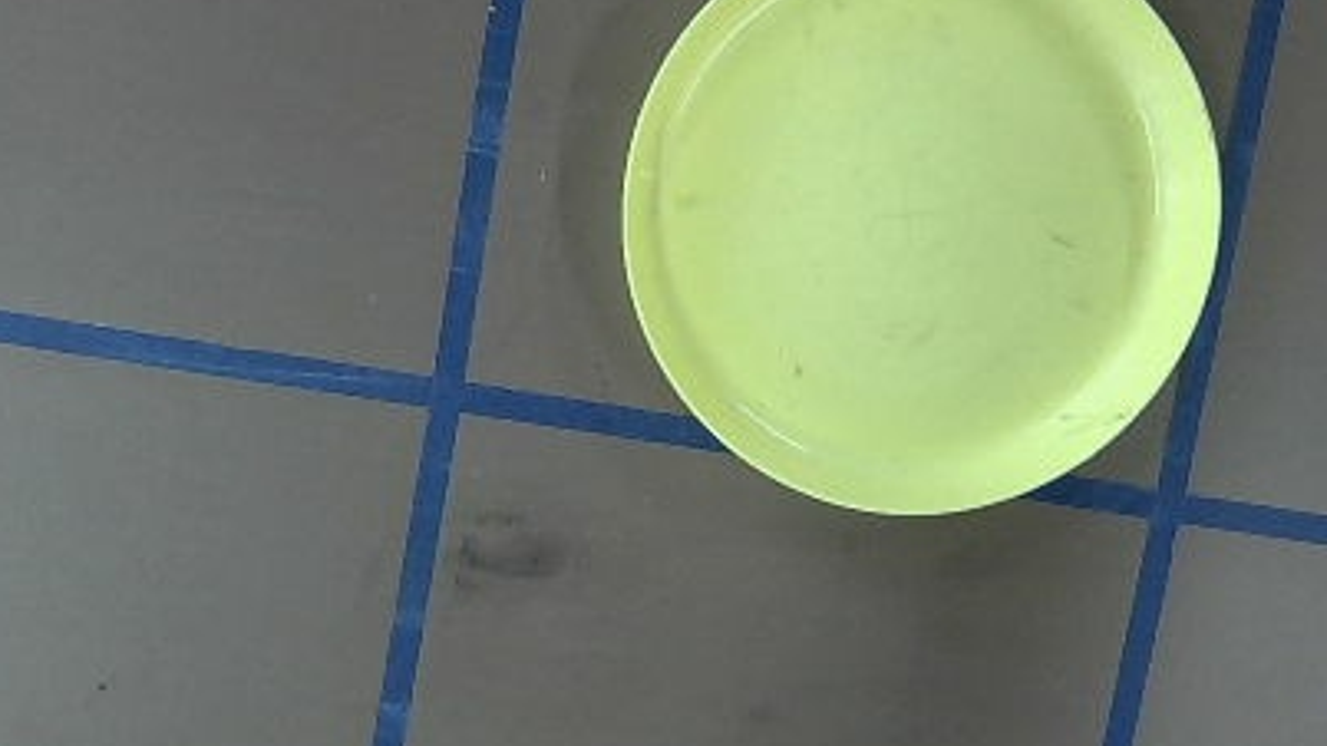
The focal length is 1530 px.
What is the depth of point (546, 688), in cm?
49.1
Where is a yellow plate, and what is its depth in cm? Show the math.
Location: (922, 173)
Opposite edges: (625, 209), (1216, 209)
Size in pixels = 1216 − 625 = 591 px
Actual size ≈ 18.3 cm
Depth = focal length × actual size ÷ size in pixels = 1530 × 18.3 ÷ 591 = 47.4 cm
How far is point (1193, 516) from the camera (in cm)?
49.7
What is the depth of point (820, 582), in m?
0.49
